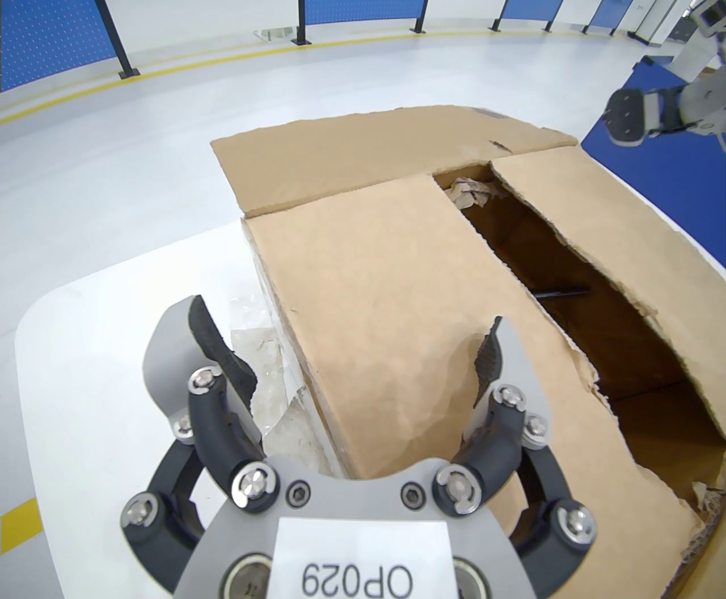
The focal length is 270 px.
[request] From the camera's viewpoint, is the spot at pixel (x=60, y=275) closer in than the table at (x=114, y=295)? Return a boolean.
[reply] False
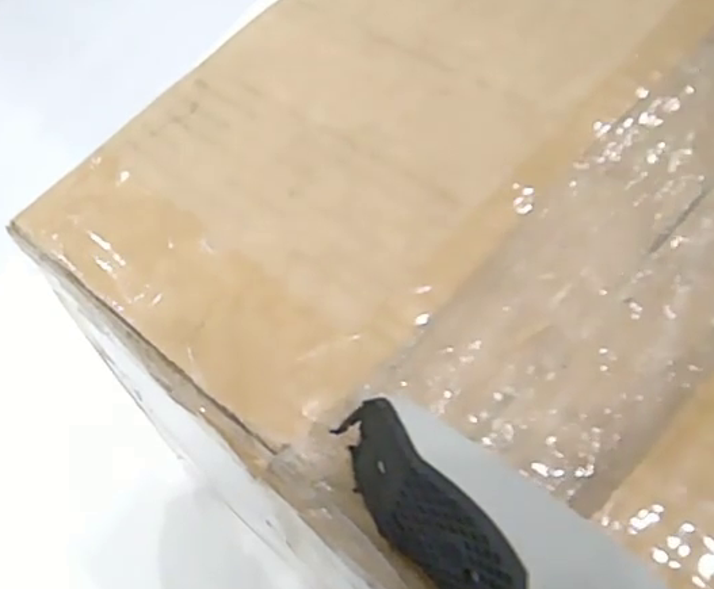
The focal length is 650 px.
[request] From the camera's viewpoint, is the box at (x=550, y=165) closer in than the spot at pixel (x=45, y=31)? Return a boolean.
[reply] True
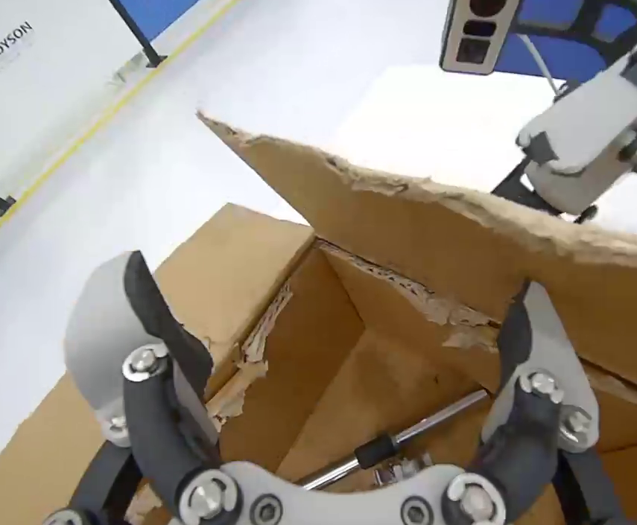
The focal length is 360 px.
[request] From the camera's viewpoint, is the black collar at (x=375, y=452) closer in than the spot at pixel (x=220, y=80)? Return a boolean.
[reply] True
